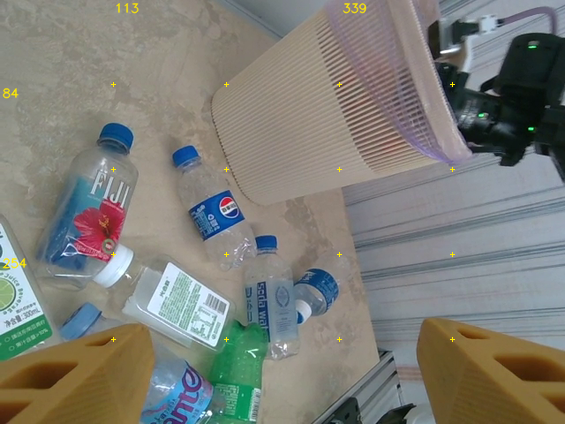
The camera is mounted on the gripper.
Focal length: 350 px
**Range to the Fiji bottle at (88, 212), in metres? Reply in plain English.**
Around 0.280 metres.

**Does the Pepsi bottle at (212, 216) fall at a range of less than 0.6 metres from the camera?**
yes

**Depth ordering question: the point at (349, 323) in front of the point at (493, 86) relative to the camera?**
no

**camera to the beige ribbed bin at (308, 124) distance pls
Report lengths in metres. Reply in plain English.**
That's 0.417 metres.

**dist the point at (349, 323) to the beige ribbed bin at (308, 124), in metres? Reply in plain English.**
0.434 metres or so.

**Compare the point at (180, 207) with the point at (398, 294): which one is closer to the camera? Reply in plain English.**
The point at (180, 207) is closest.

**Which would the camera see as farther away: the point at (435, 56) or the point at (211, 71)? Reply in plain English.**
I'd go with the point at (211, 71).

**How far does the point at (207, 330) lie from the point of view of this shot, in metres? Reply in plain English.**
The point at (207, 330) sits about 0.364 metres away.

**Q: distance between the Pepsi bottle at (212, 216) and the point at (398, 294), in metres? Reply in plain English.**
It comes to 0.552 metres.

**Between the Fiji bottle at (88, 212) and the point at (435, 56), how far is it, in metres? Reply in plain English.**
Around 0.397 metres.

